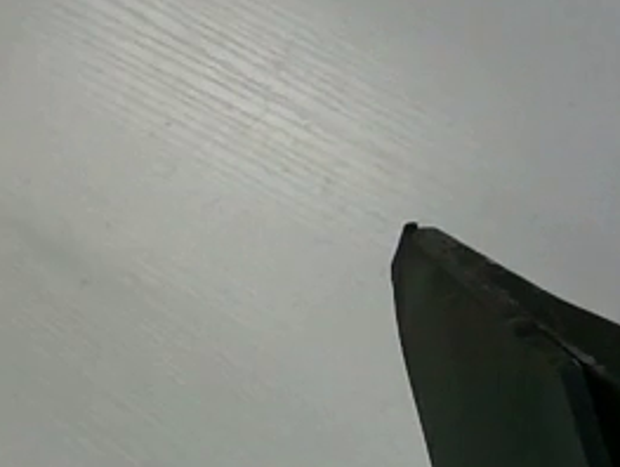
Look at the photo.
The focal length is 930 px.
Estimate the real-world distance between pixel [22, 34] and pixel [236, 107].
(A) 11 cm
(B) 48 cm
(C) 102 cm
(D) 23 cm
A
What is the depth value of pixel [177, 411]?
(A) 52 cm
(B) 36 cm
B
I need the actual distance from pixel [588, 128] to pixel [548, 298], not the on-screen one.
(A) 28 cm
(B) 17 cm
A
Distance from camera to pixel [272, 149]: does it exceed 30 cm?
(A) Yes
(B) No
A
Would you say pixel [588, 128] is behind pixel [548, 298], depth-wise, from the camera's view?
(A) No
(B) Yes
B
Work out how far pixel [519, 133] is from pixel [177, 411].
(A) 37 cm
(B) 78 cm
(C) 167 cm
(D) 17 cm
D
Find the distance between pixel [22, 34] and the camera.
(A) 40 cm
(B) 58 cm
A
